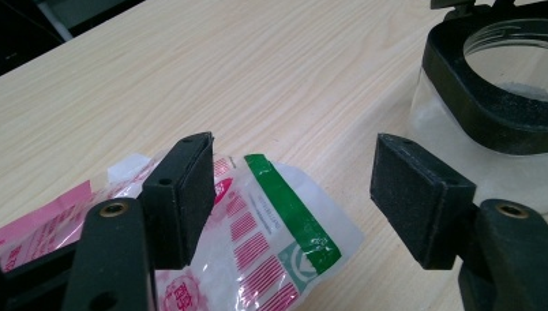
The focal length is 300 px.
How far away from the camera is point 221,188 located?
16.0 centimetres

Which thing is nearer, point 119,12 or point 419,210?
point 419,210

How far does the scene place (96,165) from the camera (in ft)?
0.791

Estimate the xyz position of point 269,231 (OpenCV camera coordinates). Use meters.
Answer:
(-0.002, 0.031, 0.121)

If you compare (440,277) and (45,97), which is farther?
(45,97)

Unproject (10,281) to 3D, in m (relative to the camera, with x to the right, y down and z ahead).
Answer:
(-0.053, 0.025, 0.059)

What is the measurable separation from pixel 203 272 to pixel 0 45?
6.052ft

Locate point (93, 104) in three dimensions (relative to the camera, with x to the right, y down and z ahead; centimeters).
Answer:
(-18.1, -5.1, 29.4)

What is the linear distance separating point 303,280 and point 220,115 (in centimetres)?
18.0

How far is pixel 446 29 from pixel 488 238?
114mm

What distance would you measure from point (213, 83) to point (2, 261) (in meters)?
0.198

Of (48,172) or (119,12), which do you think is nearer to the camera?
(48,172)

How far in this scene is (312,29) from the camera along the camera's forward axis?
12.25 inches

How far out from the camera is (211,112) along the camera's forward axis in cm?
25.6

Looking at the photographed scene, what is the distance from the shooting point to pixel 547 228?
0.062 metres

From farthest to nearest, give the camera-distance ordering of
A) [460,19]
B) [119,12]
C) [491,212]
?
[119,12] → [460,19] → [491,212]

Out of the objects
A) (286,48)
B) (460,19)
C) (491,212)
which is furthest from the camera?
(286,48)

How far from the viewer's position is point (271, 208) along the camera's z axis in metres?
0.129

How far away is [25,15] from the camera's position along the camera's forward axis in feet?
4.265

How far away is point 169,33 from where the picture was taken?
0.359m

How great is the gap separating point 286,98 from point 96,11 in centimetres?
161.4

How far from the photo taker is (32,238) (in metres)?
0.173

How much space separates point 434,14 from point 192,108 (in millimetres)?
252
